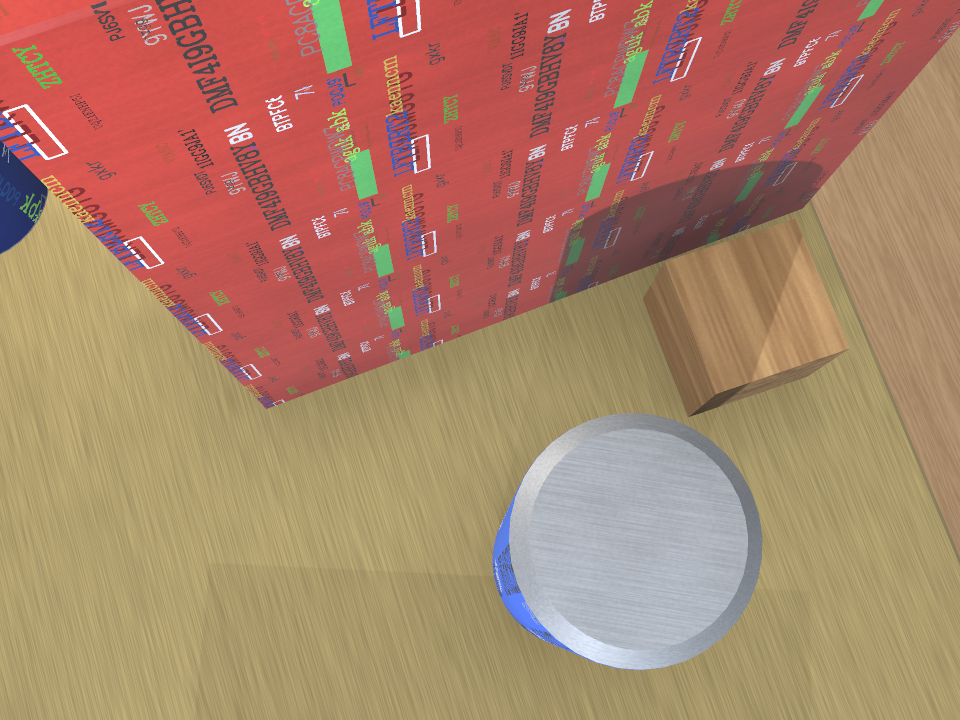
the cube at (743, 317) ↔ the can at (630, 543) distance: 126 mm
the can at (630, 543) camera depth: 233 mm
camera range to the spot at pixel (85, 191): 181 mm
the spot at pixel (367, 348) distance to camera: 346 mm
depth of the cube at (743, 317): 338 mm
